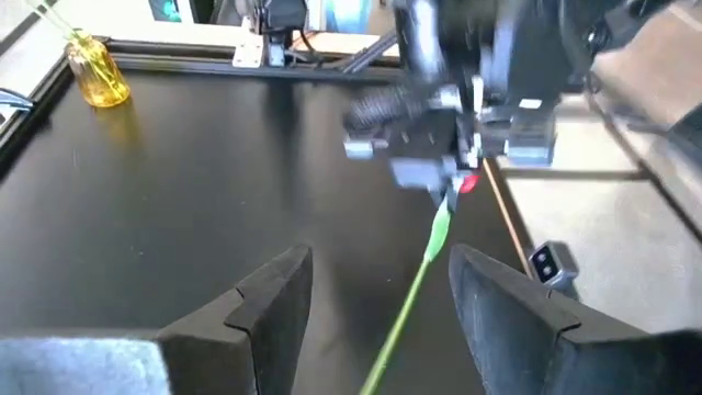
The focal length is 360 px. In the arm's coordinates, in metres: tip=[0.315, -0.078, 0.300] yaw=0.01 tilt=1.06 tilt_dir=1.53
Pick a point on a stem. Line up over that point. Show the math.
Stem: at (408, 302)
Going straight down, the gripper lands: below the picture
Offset right in the picture ≈ 0.084 m
Offset up in the picture ≈ 0.131 m
Picture right, in the arm's axes = (cos(yaw), sin(yaw)) = (cos(0.01), sin(0.01)) = (1.000, 0.010)
Picture up, in the arm's axes = (-sin(yaw), cos(yaw)) = (-0.010, 1.000)
Move = offset right · picture right + offset up · picture up = 0.084 · (1.000, 0.010) + 0.131 · (-0.010, 1.000) = (0.083, 0.132) m
Target = tip + move = (0.315, -0.078) + (0.083, 0.132) = (0.398, 0.054) m
Distance to move = √(0.083² + 0.132²) = 0.156 m
Lined up to begin with (within 0.02 m)? 0.156 ≥ 0.02, so no
